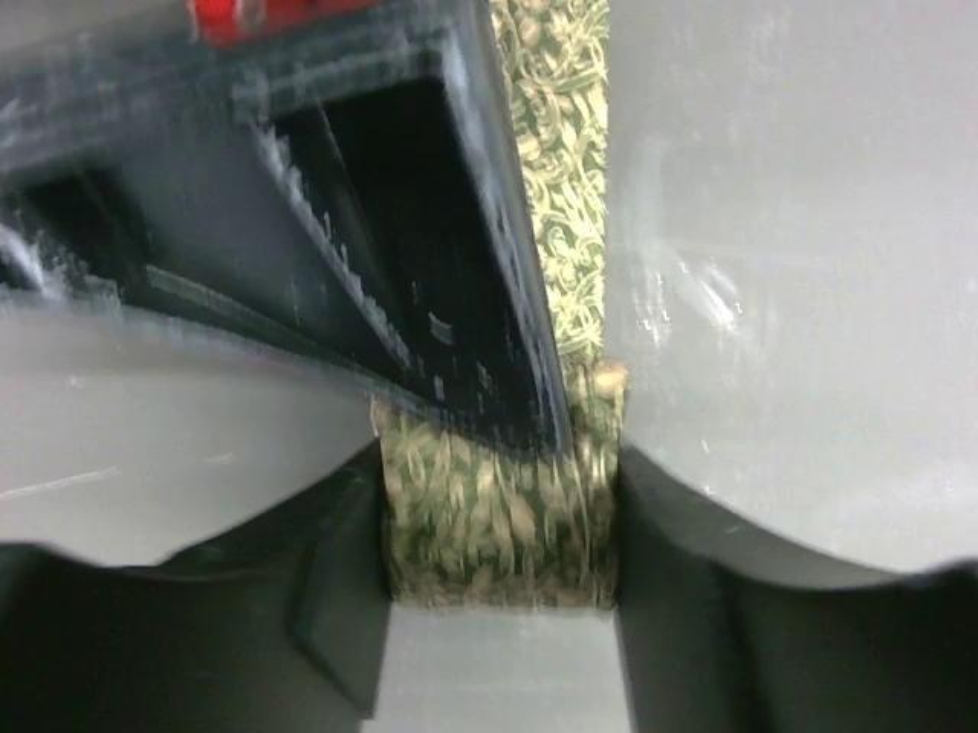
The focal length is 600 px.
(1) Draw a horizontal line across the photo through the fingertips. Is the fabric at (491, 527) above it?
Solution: No.
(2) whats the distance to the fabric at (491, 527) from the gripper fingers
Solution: Approx. 3.6 cm.
